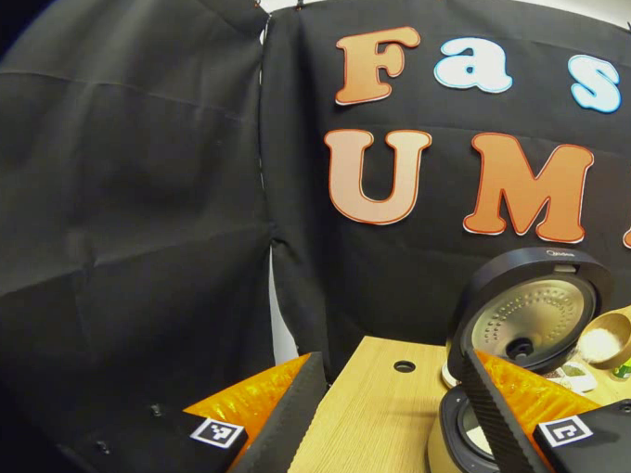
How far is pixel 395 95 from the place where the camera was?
2.541ft

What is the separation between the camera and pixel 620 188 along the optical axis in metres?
0.50

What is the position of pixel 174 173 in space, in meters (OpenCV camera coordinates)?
(-0.365, -0.171, 0.680)

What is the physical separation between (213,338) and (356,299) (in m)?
0.50

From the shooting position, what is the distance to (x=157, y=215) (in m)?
0.64

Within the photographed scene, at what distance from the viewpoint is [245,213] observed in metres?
0.94

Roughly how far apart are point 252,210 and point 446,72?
792 millimetres

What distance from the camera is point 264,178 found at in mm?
1011

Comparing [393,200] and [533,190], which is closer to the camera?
[533,190]

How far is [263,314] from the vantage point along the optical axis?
104.7cm

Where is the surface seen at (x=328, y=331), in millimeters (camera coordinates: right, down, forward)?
(36, 432, 1141)

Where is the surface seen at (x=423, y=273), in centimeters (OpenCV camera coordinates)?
(31.7, 12.6, 83.2)

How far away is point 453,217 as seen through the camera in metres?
0.75

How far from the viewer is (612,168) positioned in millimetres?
504

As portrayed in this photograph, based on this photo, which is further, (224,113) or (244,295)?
(244,295)

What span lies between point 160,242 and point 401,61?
889mm

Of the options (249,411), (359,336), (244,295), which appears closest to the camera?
(249,411)

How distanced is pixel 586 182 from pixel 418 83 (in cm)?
60.4

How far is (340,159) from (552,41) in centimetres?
86.0

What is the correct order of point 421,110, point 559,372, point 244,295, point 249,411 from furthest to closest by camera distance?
point 244,295 → point 421,110 → point 559,372 → point 249,411

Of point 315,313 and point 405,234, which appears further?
point 315,313

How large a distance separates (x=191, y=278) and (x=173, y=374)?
297 mm

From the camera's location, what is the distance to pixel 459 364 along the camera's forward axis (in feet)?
1.14
